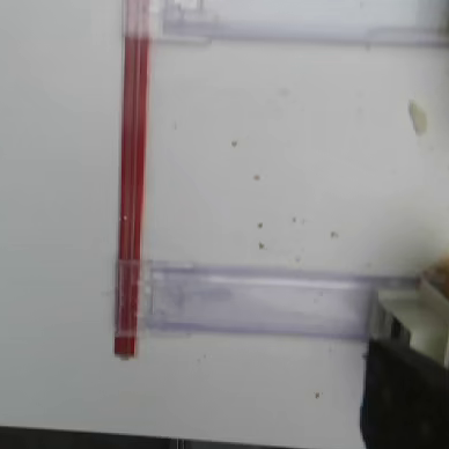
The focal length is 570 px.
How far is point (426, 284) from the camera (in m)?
0.26
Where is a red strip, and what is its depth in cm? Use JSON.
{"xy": [137, 45], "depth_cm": 24.3}
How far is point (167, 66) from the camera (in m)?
0.24
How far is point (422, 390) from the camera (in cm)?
9.7
